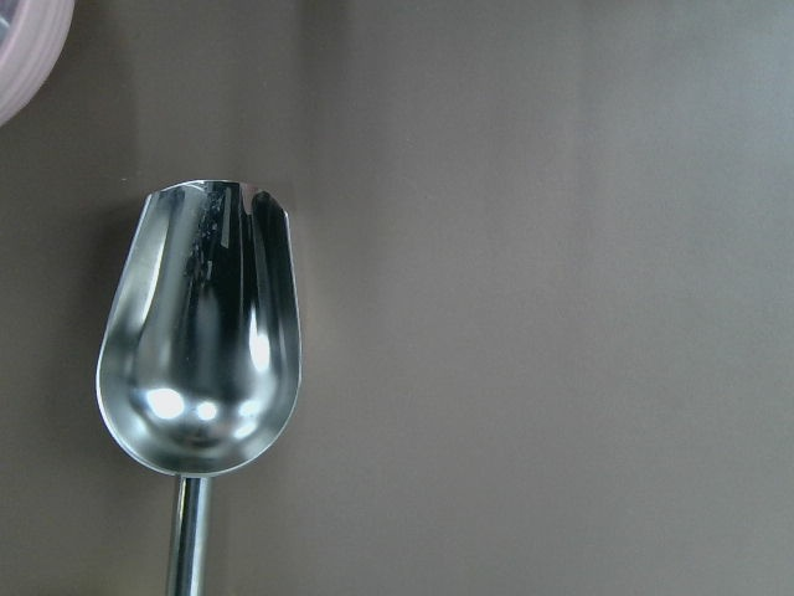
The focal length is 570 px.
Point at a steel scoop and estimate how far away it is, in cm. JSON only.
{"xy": [200, 366], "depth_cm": 28.8}
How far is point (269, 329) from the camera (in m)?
0.30
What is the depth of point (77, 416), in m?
0.32
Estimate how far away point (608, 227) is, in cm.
33.1
